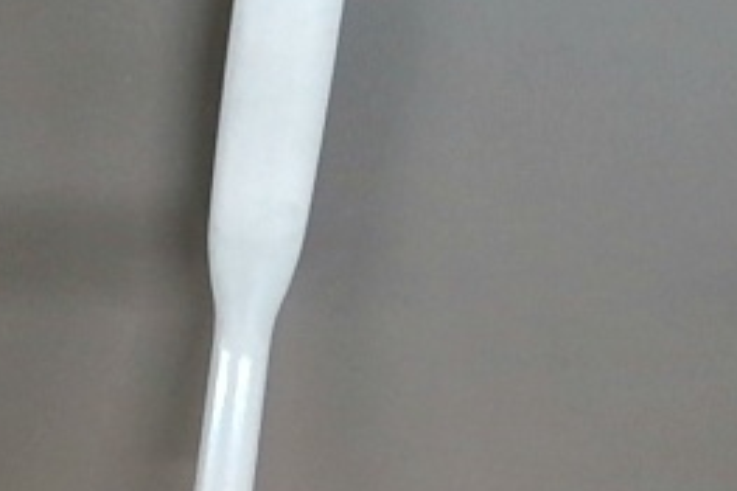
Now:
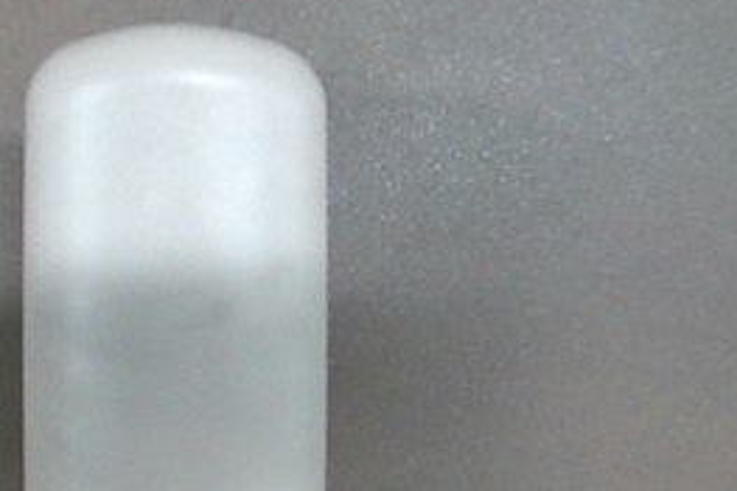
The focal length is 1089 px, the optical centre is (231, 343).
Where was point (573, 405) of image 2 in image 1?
[449, 62]
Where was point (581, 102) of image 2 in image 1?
out of view
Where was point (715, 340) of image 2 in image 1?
[513, 41]
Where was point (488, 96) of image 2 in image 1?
out of view
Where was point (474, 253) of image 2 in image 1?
out of view
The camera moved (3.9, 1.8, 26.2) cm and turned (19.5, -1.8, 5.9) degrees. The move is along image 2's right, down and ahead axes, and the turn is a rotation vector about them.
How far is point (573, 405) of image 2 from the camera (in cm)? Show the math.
Same point in image 1: (449, 62)
Lens distortion: small
Corrected for the turn = (449, 62) rotated by (-19.5, 1.8, -5.9) degrees = (467, 416)
Shift in x = 467 - 573 = -106 px
Pixels from centre = 467 - 231 = 236 px
Depth = (focal length * move right - pixels from centre * move ahead) / shift = (1089 * 3.9 - 236 * 26.2) / (-106) = (4247.1 - 6183.2) / (-106) = -1936.1 / (-106) = 18.3 cm
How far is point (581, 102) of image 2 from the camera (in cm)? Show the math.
Same point in image 1: out of view, so can't triangulate
Estimated depth ~ 17.6 cm
